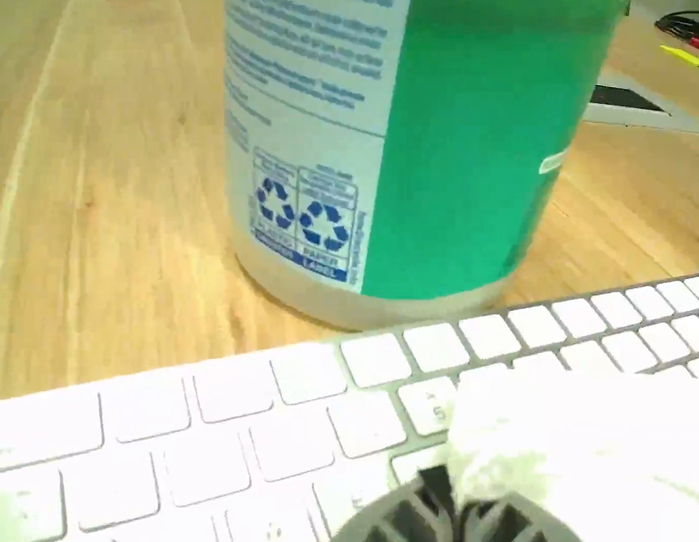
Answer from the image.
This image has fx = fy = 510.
Now find how far the tall blue-green wipe canister near (431, 71) is from the white keyboard near (246, 444). Reply in plain English.
Going straight from the white keyboard near (246, 444) to the tall blue-green wipe canister near (431, 71) covers 3.6 inches.
Now find how far the spot at pixel (294, 446) is from the spot at pixel (618, 351). Reply in plain English.
Going straight from the spot at pixel (618, 351) to the spot at pixel (294, 446) covers 4.3 inches.
Now find how far the spot at pixel (417, 487) is from the spot at pixel (522, 233). Reply in plain English.
Going straight from the spot at pixel (522, 233) to the spot at pixel (417, 487) covers 3.4 inches.
Now find how far the spot at pixel (89, 473) is from the spot at pixel (442, 380). Reply in plain English.
Going straight from the spot at pixel (442, 380) to the spot at pixel (89, 473) covers 3.4 inches.
What's the z-distance of the spot at pixel (417, 487) from the camera? Reply in plain English.
The camera sees the spot at pixel (417, 487) at a depth of 4.1 inches.
